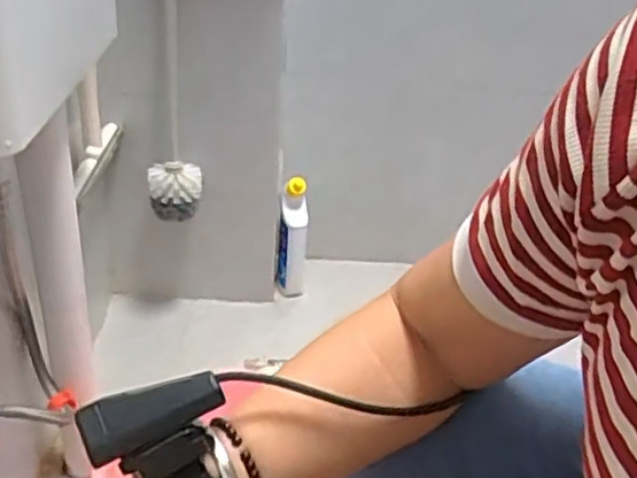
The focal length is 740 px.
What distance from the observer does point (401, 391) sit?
0.41 metres

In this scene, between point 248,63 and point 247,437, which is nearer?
point 247,437

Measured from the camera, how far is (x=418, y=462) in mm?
445

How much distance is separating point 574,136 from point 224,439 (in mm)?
233

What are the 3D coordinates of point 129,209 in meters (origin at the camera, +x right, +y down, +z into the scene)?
(-0.308, -0.048, 1.217)

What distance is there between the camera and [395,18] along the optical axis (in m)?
1.25

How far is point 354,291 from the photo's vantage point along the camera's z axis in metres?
1.36

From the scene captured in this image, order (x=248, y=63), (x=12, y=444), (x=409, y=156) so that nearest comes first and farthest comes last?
(x=12, y=444), (x=248, y=63), (x=409, y=156)

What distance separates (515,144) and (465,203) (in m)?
0.15

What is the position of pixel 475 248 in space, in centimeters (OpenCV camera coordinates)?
(7.8, 0.5, 36.0)

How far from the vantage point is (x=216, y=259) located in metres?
1.34

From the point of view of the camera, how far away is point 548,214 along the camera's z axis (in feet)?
1.05

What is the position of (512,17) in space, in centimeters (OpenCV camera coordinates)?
(34.2, -38.9, 127.8)

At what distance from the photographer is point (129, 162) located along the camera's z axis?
1175mm

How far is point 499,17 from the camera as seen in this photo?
4.169ft

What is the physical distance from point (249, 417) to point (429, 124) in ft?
3.34

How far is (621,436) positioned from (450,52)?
1.10 meters

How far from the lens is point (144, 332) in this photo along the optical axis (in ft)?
4.05

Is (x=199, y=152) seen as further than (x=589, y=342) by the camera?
Yes

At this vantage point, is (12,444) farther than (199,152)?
No

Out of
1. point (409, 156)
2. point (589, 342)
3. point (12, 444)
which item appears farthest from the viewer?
point (409, 156)

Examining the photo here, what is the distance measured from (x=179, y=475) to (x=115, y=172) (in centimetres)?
87.4

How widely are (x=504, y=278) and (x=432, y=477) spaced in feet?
0.53
